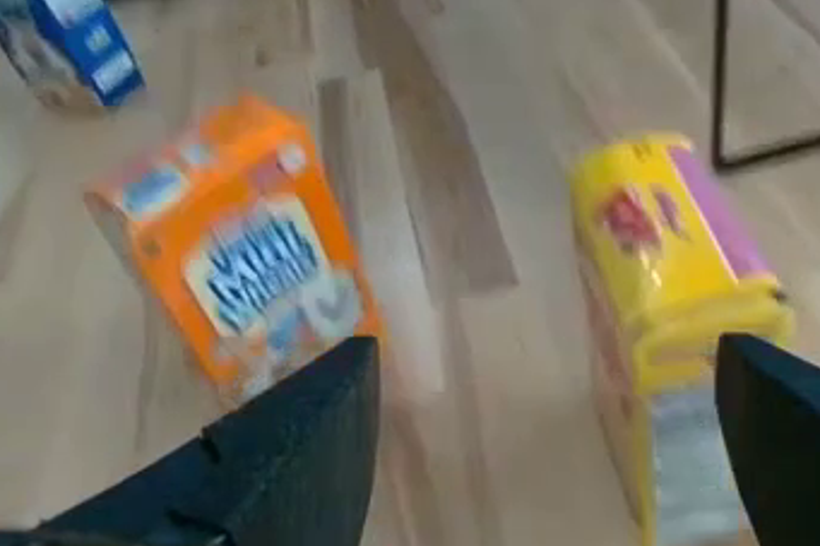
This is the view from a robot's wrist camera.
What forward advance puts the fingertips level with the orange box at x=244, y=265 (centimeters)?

16.6 centimeters.

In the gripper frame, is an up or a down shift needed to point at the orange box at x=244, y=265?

Down.

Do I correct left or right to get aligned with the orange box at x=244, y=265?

Left.

